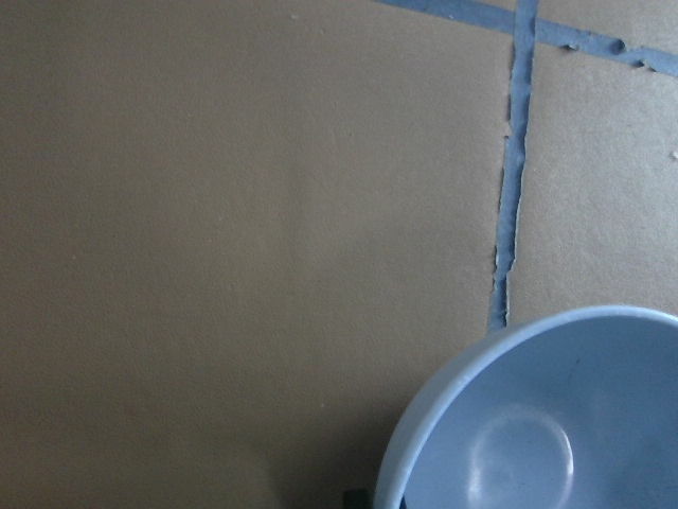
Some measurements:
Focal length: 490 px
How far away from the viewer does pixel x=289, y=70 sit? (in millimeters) Approx. 182mm
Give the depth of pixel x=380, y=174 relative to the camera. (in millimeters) Approx. 189mm
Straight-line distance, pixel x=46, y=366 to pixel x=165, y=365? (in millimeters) Approx. 37mm
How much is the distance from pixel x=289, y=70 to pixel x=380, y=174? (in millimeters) Approx. 51mm
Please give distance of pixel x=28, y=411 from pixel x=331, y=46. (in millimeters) Approx. 164mm
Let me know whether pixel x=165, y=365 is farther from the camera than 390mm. Nope
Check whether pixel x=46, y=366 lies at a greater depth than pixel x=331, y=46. Nope
